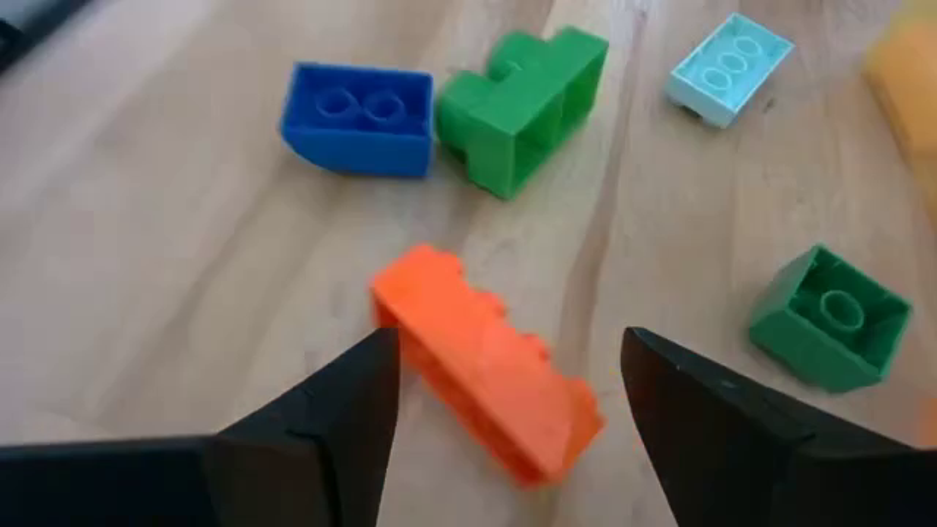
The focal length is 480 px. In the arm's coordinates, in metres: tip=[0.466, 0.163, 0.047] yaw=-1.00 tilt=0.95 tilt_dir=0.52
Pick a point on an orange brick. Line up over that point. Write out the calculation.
Orange brick: pixel (491, 384)
Where the gripper would land: (516, 347)
Gap right in the image ≈ -0.007 m
Gap up in the image ≈ -0.009 m
Image right, in the arm's axes = (cos(yaw), sin(yaw)) = (cos(-1.00), sin(-1.00)) = (0.540, -0.841)
Image up, in the arm's axes = (-sin(yaw), cos(yaw)) = (0.841, 0.540)
Move = gap right · image right + gap up · image up = -0.007 · (0.540, -0.841) + (-0.009) · (0.841, 0.540) = (-0.011, 0.001) m
New position = tip + move = (0.466, 0.163) + (-0.011, 0.001) = (0.455, 0.164) m
Distance to move = √((-0.011)² + 0.001²) = 0.011 m
Already lined up (within 0.02 m)? 0.011 < 0.02, so yes
